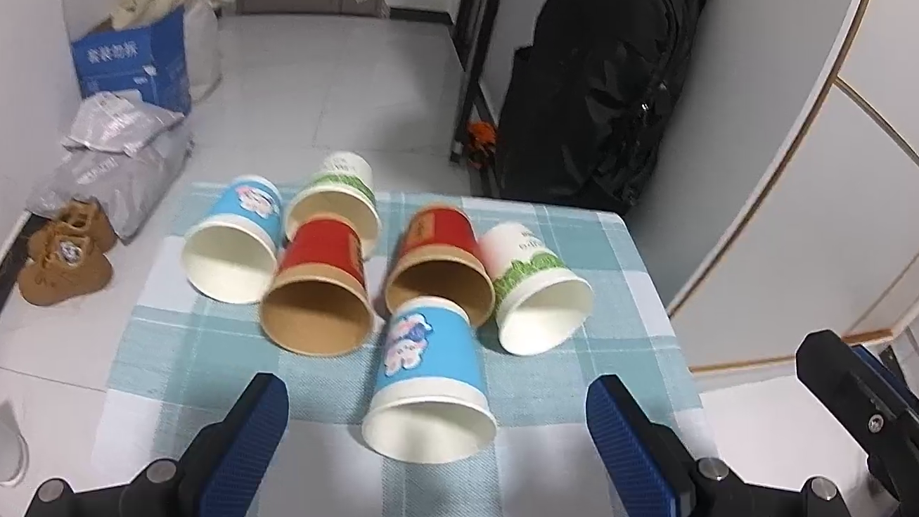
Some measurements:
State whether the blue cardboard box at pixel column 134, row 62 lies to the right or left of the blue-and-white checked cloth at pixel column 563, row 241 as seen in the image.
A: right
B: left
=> B
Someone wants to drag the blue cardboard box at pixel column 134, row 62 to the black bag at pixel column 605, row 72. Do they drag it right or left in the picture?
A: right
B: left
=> A
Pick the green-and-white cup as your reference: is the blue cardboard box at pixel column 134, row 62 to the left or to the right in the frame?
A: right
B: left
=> B
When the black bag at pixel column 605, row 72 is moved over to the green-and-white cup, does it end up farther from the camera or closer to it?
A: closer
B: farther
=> A
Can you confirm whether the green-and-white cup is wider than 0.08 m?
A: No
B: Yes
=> A
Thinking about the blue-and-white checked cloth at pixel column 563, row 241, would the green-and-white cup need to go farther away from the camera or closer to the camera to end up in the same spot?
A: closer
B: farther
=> B
